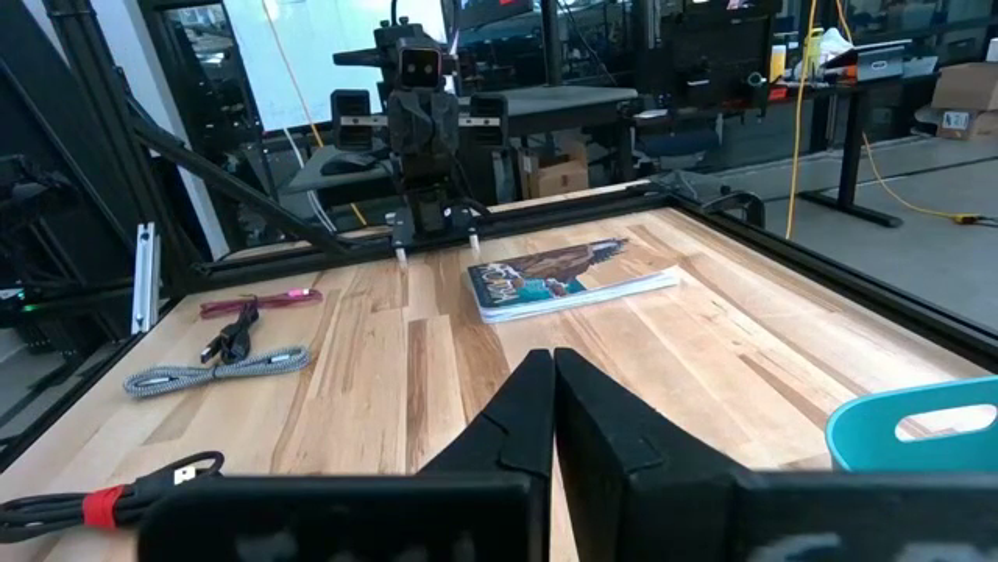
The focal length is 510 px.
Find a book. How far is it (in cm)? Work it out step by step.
Pixel: (566, 278)
Edge pixels: (476, 296), (660, 258)
Apparent size = √((660 − 476)² + (296 − 258)²) = 188 px
True size ≈ 22.3 cm
Depth = focal length × true size / apparent size = 510 × 22.3 / 188 = 60.5 cm
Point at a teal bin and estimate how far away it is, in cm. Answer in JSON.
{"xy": [864, 445], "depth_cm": 24.0}
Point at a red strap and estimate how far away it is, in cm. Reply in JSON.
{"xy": [99, 500], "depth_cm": 30.6}
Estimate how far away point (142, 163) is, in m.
0.628
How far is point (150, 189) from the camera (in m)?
0.640
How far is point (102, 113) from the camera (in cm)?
60.3
